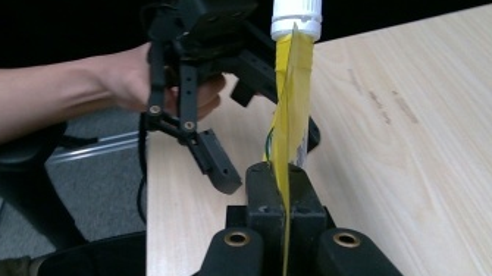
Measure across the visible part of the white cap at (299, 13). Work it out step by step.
True size ≈ 1.6 cm
Endpoints: (274, 13), (322, 14)
Size in the image = √((322 − 274)² + (14 − 13)²) = 48 px
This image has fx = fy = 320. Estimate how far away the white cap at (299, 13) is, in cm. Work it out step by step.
Depth = focal length × true size / size in the image = 320 × 1.6 / 48 = 10.7 cm
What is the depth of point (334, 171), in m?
0.314
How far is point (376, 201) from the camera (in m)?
0.288
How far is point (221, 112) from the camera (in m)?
0.384
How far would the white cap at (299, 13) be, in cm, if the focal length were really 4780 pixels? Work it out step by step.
Depth = focal length × true size / size in the image = 4780 × 1.6 / 48 = 159.3 cm
